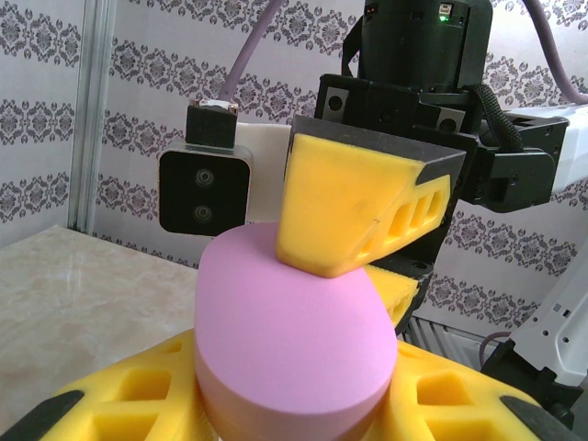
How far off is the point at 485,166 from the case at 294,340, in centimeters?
19.3 centimeters.

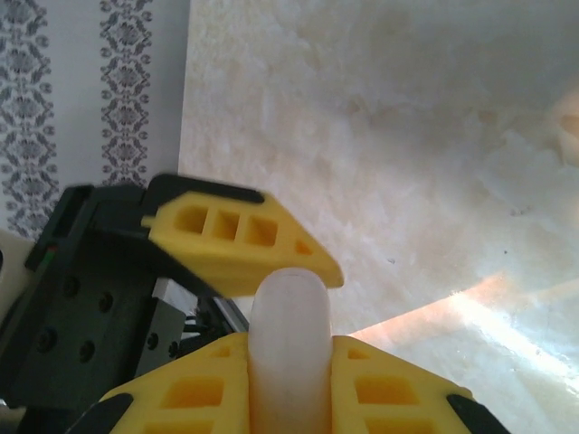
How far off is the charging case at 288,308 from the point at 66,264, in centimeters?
7.7 centimeters.

